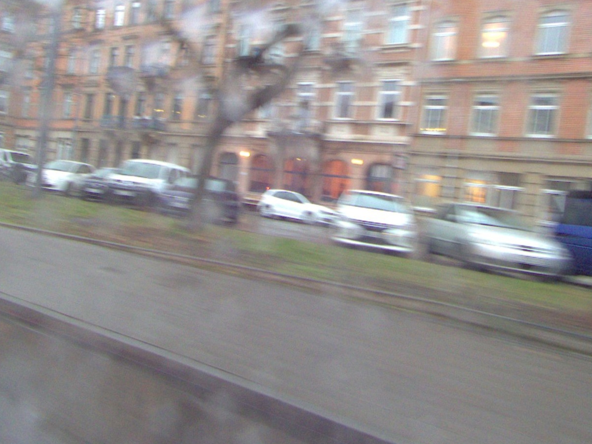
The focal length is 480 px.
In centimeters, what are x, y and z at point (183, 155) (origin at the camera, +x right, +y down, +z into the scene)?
(-772, -442, 3285)

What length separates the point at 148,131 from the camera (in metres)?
33.2

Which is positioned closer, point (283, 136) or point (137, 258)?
point (137, 258)

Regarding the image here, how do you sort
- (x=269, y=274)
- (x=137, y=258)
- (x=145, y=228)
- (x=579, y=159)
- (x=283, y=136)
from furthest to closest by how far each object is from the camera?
(x=283, y=136)
(x=579, y=159)
(x=145, y=228)
(x=137, y=258)
(x=269, y=274)

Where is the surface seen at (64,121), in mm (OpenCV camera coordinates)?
(-20020, -8343, 41089)

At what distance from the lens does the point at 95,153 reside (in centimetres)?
3841

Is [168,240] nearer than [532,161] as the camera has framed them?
Yes

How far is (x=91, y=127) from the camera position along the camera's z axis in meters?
38.7

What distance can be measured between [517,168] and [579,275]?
38.3ft

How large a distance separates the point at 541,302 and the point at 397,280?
203cm

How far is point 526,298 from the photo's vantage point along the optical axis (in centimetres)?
722

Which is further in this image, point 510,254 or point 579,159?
point 579,159

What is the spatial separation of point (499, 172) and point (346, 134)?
798 centimetres

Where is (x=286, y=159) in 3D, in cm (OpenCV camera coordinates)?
(-58, -350, 2804)

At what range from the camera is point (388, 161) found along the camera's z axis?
24.6m

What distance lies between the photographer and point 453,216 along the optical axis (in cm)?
1103

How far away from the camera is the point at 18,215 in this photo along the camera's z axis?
11.3 m

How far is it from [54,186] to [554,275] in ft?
58.5

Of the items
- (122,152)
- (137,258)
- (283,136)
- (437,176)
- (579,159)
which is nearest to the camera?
(137,258)

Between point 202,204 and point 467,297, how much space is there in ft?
18.1

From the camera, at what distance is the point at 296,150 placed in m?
27.6

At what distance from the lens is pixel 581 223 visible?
10.4m

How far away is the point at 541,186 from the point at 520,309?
16.4 meters
